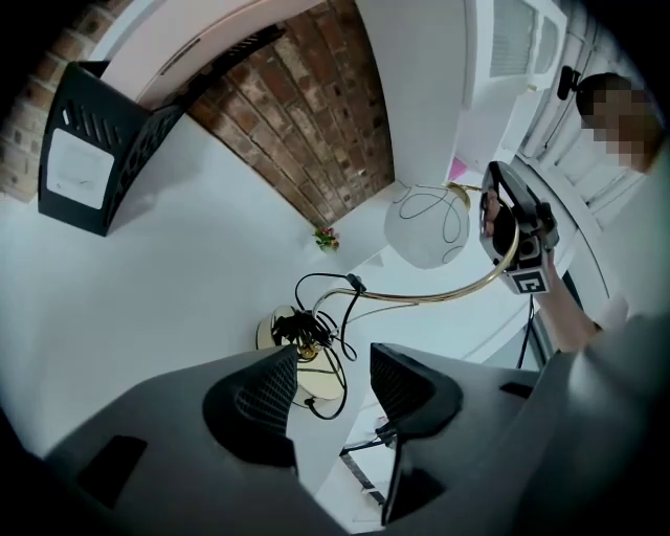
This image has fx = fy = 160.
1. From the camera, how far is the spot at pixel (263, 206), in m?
0.431 m
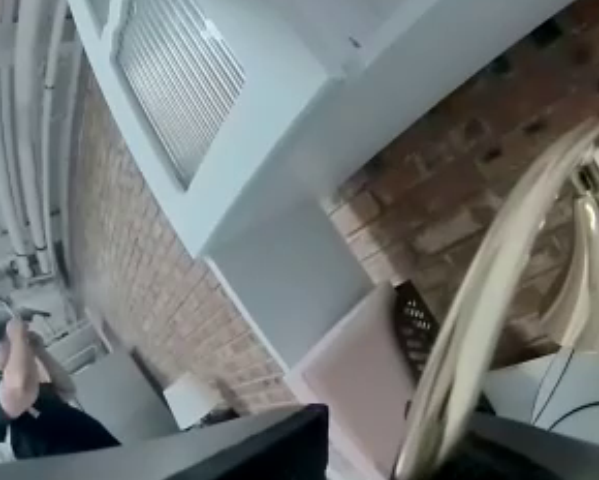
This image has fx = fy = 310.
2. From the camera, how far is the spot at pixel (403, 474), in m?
0.070 m
